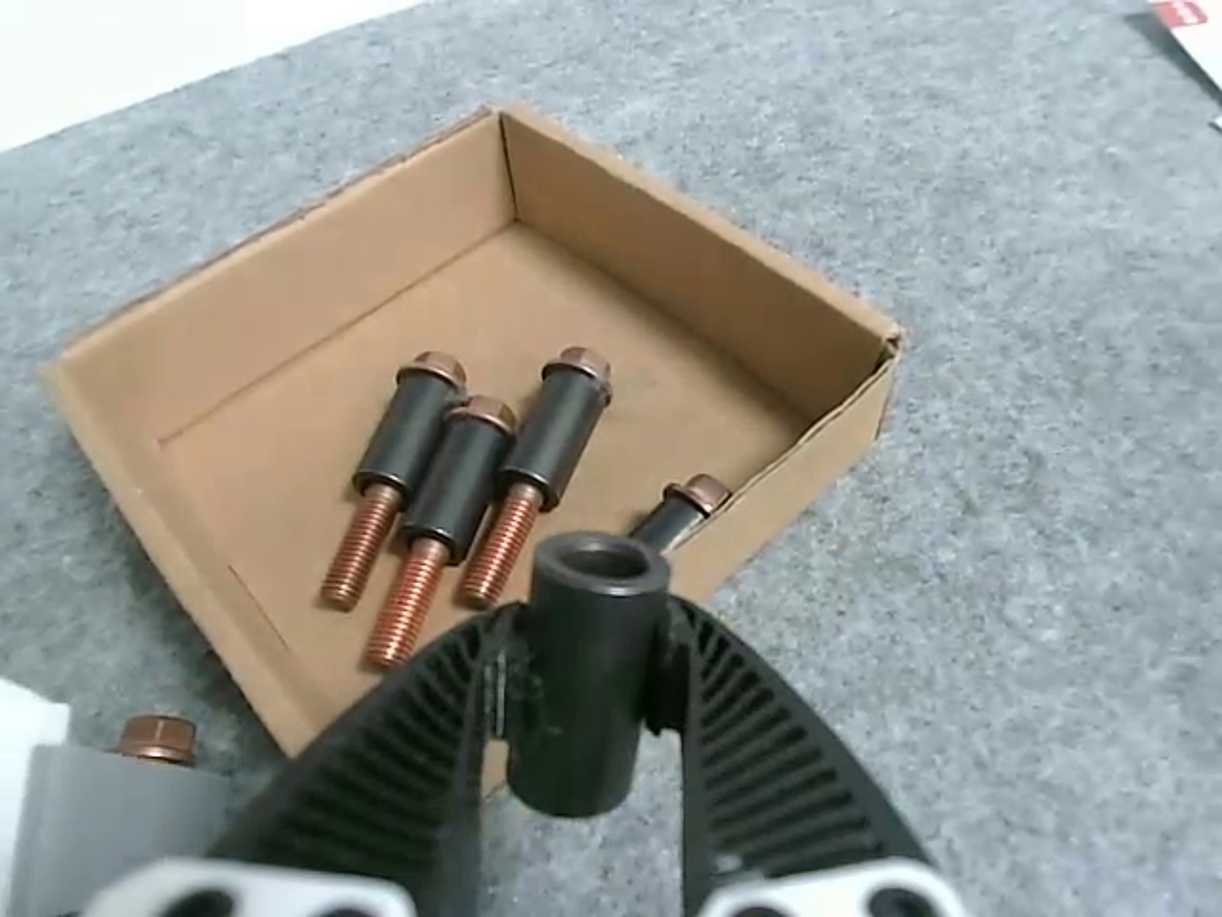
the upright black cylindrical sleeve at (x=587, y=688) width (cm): 2
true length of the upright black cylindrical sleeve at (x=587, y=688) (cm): 4
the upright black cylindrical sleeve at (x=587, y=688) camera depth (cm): 12
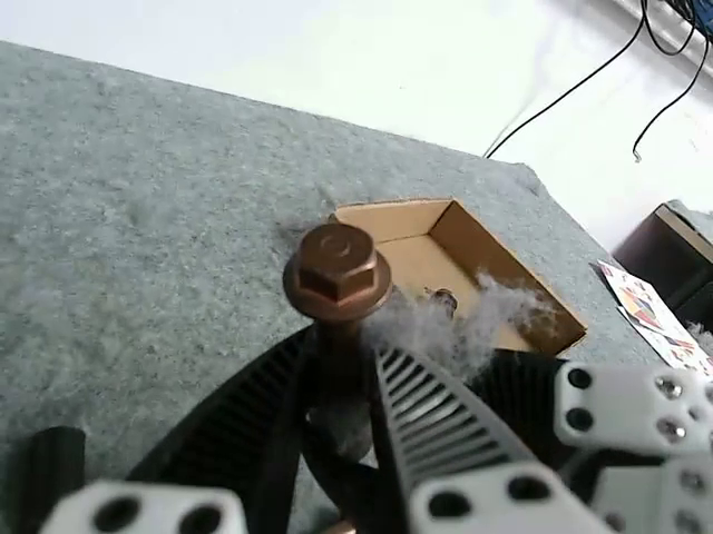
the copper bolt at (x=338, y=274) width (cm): 2
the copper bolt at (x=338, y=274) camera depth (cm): 10
